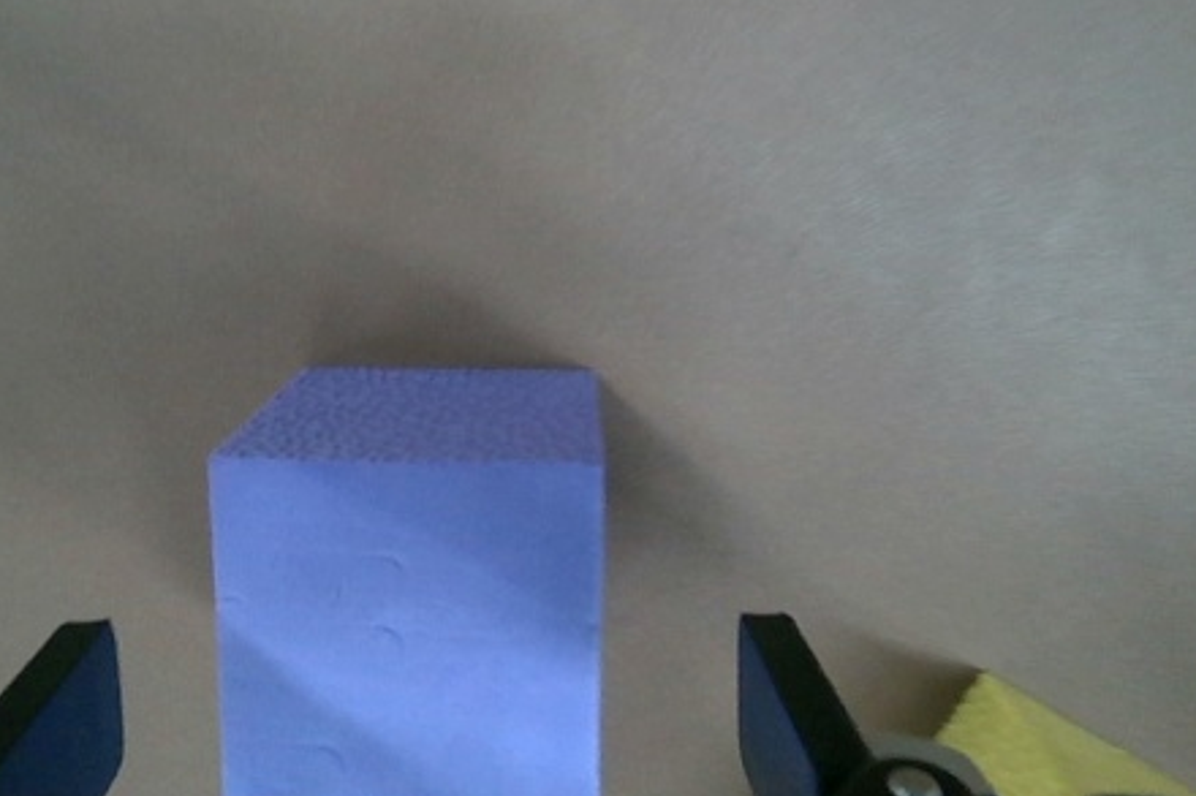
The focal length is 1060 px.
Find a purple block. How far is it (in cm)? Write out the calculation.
Pixel: (411, 514)
Edges: (220, 595), (603, 599)
Size in pixels = √((603 - 220)² + (599 - 595)²) = 383 px
Real size ≈ 5.7 cm
Depth = focal length × real size / size in pixels = 1060 × 5.7 / 383 = 15.8 cm
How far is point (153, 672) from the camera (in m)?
0.227
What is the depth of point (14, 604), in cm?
22.7
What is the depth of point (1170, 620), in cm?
21.0
